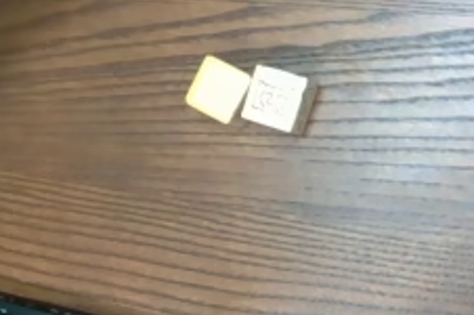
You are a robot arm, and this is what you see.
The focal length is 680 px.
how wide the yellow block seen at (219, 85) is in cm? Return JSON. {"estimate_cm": 3.0}
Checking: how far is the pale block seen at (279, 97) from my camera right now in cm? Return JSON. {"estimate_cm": 36.7}
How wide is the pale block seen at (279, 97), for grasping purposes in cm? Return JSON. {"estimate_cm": 3.3}
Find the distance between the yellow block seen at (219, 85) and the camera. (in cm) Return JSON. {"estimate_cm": 38.1}
